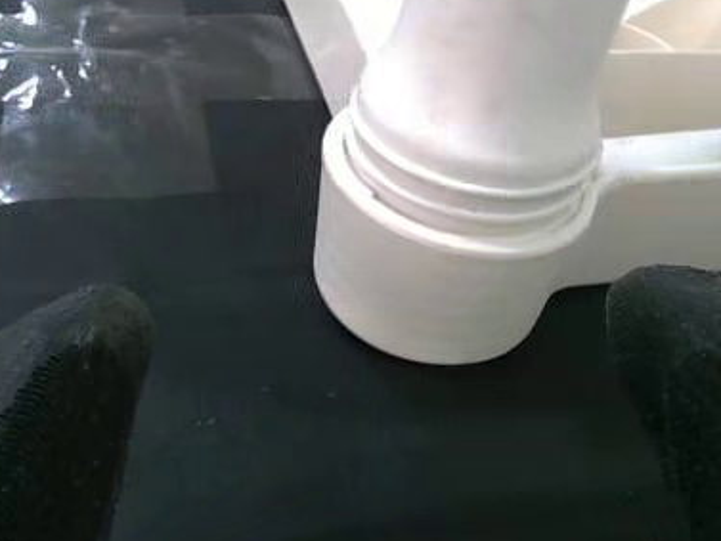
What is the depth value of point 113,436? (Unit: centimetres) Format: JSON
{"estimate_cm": 8.4}
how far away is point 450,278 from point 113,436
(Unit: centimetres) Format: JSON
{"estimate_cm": 9.4}
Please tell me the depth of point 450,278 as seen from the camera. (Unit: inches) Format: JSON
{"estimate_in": 6.5}
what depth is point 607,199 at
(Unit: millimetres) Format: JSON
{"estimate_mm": 184}
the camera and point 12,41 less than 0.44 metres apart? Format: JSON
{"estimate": true}
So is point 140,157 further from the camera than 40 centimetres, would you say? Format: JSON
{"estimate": false}
